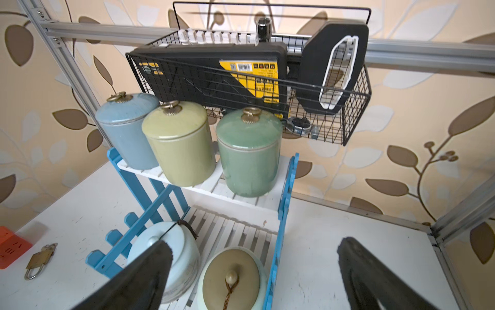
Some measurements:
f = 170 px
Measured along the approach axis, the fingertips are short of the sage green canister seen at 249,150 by 4.1 in.
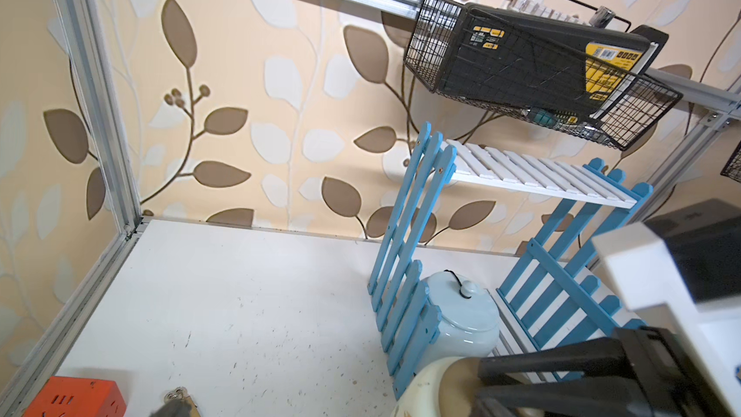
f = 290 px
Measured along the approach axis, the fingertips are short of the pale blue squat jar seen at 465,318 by 8.8 in.
